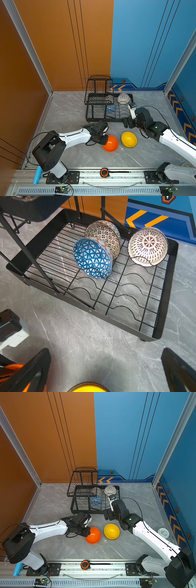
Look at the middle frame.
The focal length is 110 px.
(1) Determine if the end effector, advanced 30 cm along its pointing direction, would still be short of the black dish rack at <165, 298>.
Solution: No.
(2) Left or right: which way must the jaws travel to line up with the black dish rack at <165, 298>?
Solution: right
